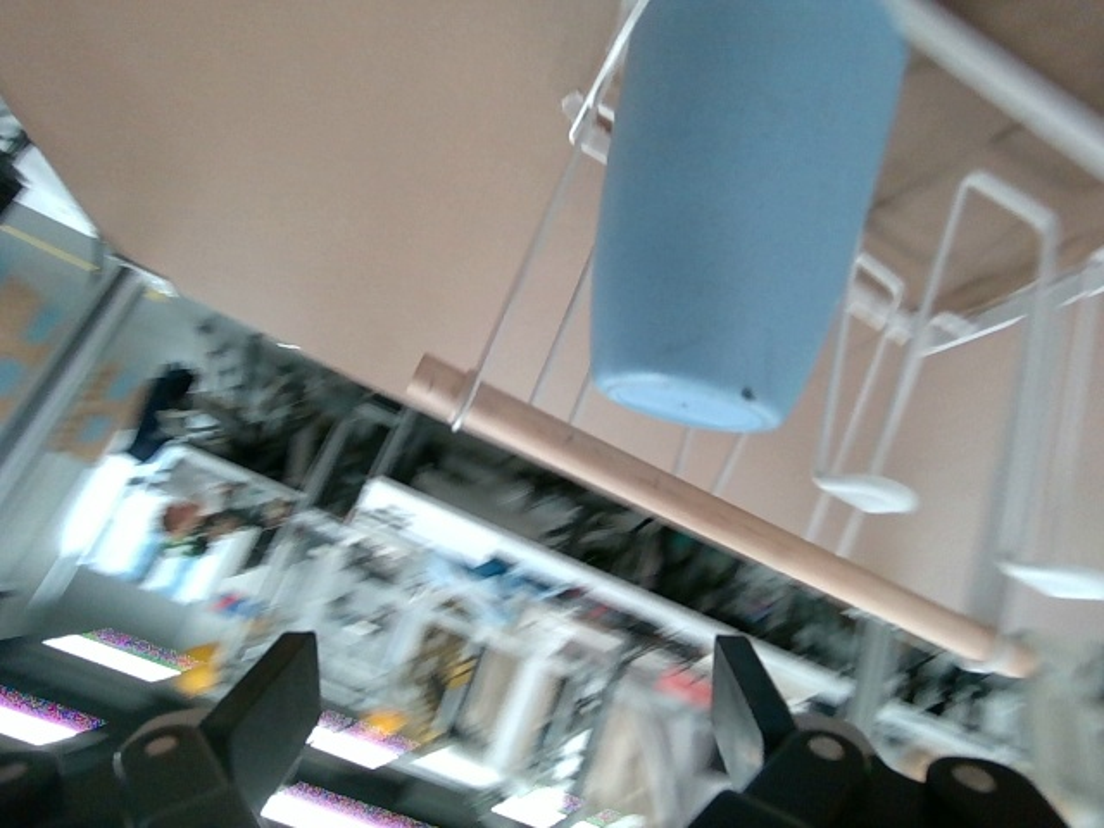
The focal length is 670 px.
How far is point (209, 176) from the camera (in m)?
0.514
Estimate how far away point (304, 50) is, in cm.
35.0
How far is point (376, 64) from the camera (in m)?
0.339
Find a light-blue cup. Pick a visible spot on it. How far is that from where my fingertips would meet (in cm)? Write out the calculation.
Where the fingertips would meet: at (515, 674), depth: about 16.4 cm
Light-blue cup: at (742, 207), depth: about 15.7 cm
Ahead = object depth - fingertip depth = 15.7 - 16.4 = -0.7 cm
Right of the fingertips: about 5.4 cm
Down from the fingertips: about -11.2 cm
Straight-line distance = sqrt(ahead^2 + right^2 + down^2) = sqrt((-0.7)^2 + 5.4^2 + (-11.2)^2) = 12.5 cm
